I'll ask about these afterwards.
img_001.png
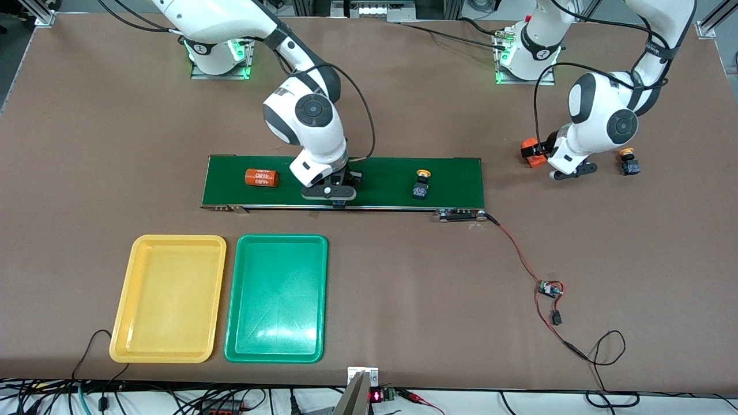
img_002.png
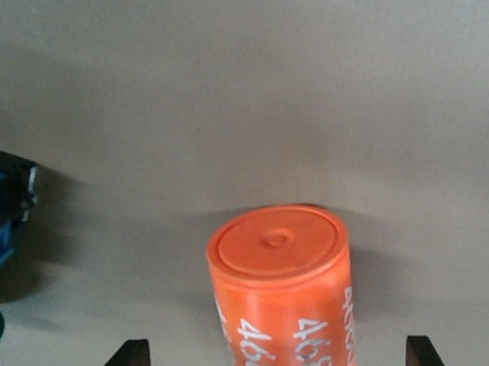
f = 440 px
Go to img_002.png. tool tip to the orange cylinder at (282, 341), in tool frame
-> Right 2 mm / up 15 mm / back 27 mm
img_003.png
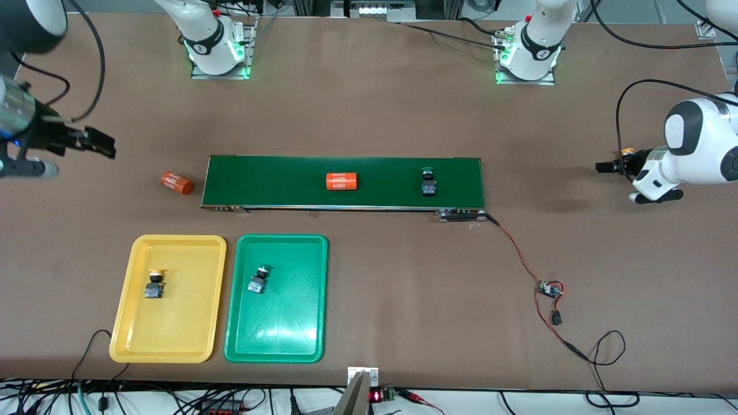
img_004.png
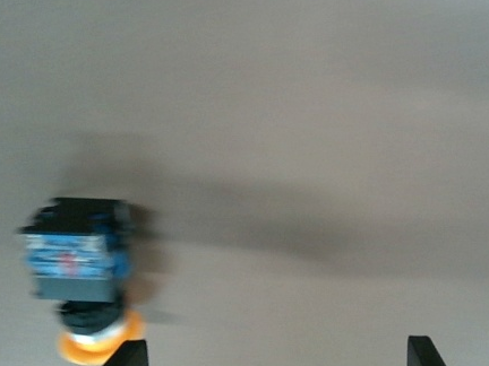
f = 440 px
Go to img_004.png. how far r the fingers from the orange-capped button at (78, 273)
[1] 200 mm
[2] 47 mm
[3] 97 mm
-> [3] 97 mm
